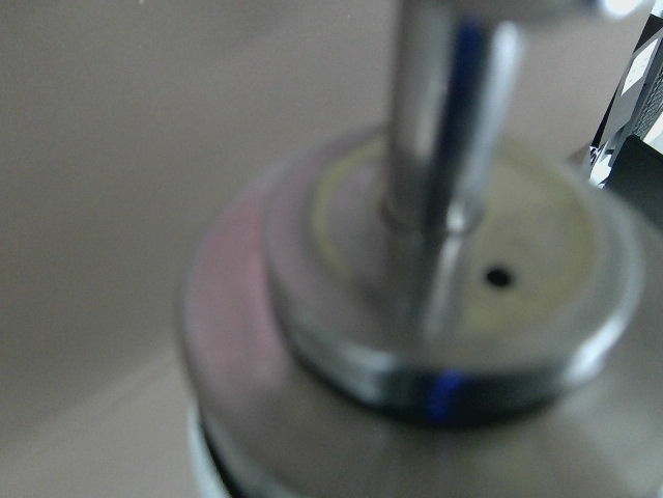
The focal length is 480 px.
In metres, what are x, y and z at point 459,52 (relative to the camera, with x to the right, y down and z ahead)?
(0.030, -0.046, 0.114)

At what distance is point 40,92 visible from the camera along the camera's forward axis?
19.7 cm

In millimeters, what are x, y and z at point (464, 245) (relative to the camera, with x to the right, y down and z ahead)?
(40, -1, 146)

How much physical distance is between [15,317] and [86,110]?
0.433 feet

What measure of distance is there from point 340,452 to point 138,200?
20.1 centimetres

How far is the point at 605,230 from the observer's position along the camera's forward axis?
164 millimetres

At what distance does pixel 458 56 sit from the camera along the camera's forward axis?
0.114 m

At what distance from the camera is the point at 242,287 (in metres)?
0.145

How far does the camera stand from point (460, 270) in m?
0.140

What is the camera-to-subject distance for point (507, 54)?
0.407 ft

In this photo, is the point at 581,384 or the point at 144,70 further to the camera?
the point at 144,70

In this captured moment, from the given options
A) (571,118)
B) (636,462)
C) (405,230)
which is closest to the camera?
(636,462)

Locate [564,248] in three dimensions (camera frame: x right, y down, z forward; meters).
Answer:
(0.072, 0.000, 0.149)

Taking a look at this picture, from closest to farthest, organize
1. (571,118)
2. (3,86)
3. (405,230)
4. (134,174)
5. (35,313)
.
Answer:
(405,230) → (3,86) → (134,174) → (35,313) → (571,118)

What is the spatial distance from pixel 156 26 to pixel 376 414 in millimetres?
186

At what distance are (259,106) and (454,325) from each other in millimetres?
192

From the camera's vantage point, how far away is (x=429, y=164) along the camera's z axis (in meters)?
0.132

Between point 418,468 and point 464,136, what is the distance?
0.276 ft

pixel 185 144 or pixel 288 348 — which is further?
pixel 185 144

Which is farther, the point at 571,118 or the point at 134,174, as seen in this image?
the point at 571,118

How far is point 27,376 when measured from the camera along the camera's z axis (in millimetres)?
303

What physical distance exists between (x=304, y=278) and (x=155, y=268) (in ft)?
0.670

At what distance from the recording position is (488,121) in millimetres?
132
